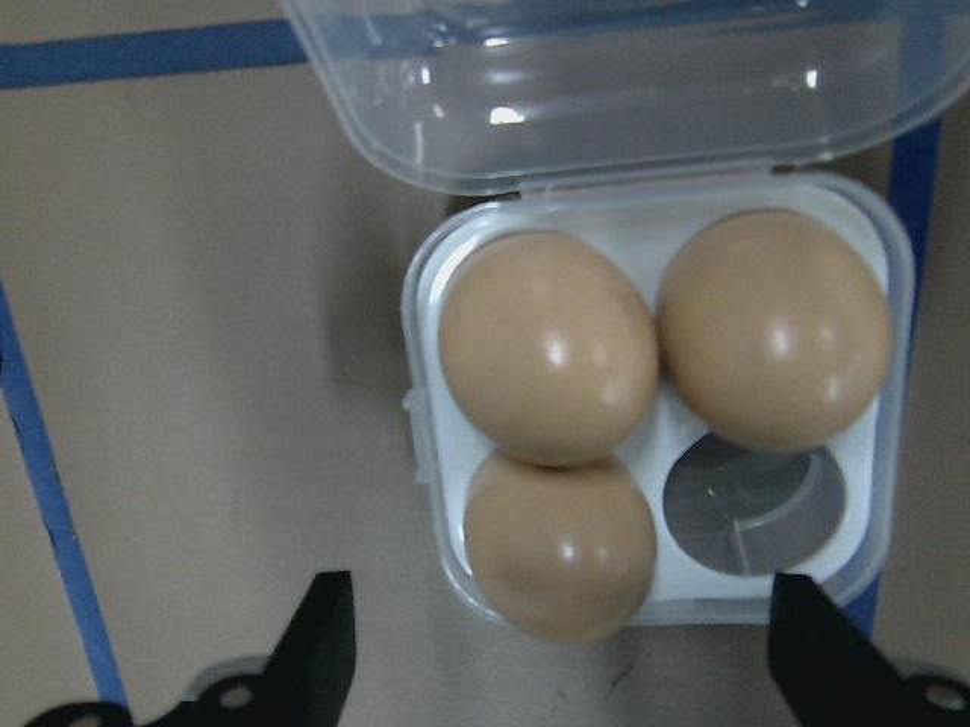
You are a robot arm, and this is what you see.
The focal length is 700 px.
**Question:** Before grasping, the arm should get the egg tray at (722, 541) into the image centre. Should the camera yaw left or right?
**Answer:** right

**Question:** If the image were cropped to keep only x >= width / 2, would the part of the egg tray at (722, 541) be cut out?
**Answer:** no

